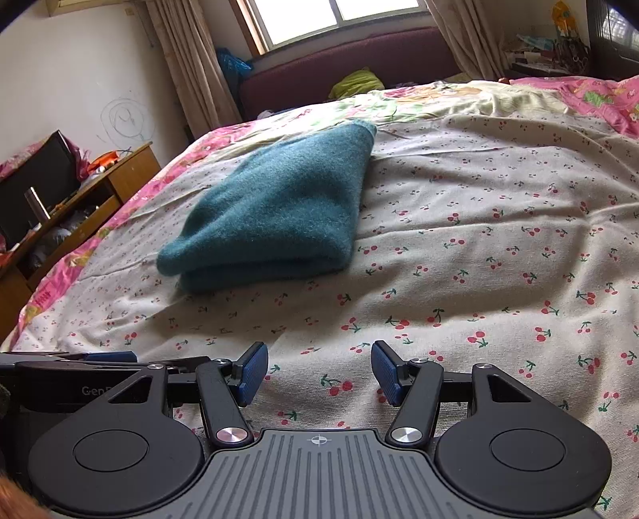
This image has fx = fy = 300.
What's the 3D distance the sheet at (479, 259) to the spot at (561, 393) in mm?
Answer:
About 130 millimeters
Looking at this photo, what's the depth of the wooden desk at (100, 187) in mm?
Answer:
About 1136 millimeters
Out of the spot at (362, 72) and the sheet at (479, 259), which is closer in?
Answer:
The sheet at (479, 259)
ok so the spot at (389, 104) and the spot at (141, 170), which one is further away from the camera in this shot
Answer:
The spot at (141, 170)
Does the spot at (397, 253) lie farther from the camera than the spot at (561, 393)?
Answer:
Yes
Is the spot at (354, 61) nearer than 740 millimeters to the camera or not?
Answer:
No
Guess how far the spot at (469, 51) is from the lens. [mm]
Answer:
About 1262 millimeters
